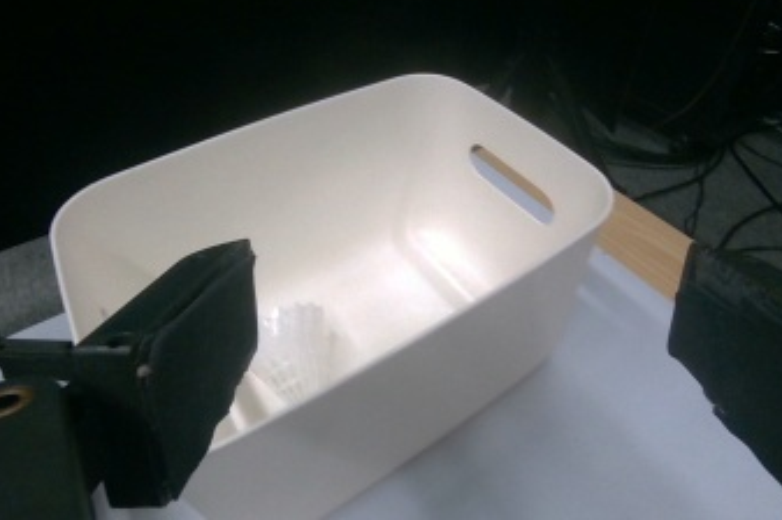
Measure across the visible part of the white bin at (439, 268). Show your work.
Physical span ≈ 21.9 cm
Edges: (249, 127), (454, 425)
Apparent span = √((454 − 249)² + (425 − 127)²) = 362 px
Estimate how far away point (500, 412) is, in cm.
33.3
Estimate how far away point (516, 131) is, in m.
0.318
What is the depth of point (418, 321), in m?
0.384
